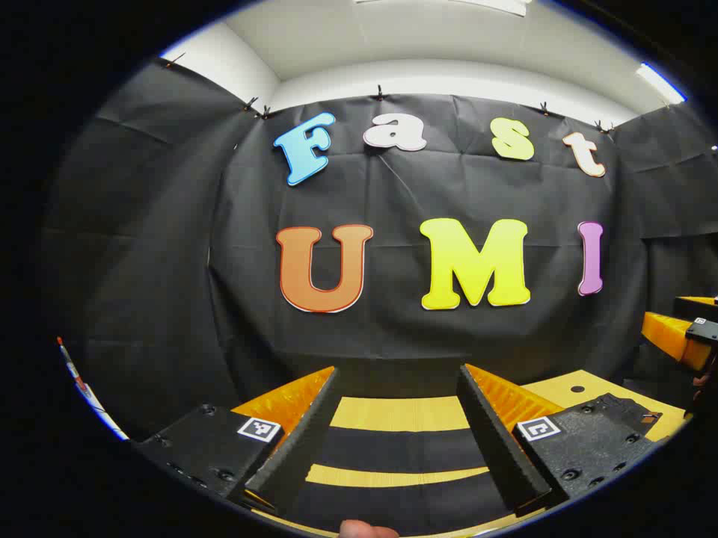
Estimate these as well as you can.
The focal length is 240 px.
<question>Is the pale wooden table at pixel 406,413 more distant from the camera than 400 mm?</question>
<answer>Yes.</answer>
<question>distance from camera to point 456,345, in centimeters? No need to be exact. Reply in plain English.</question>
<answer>The camera is separated from point 456,345 by 63 cm.</answer>
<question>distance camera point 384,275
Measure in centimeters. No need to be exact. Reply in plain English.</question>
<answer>The camera sees point 384,275 at a depth of 69 cm.</answer>
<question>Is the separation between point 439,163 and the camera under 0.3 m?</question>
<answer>No.</answer>
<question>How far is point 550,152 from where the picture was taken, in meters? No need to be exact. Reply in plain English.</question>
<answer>Relative to the camera, point 550,152 sits at a depth of 0.62 m.</answer>
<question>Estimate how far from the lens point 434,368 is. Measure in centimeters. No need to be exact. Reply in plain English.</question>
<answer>Relative to the camera, point 434,368 sits at a depth of 63 cm.</answer>
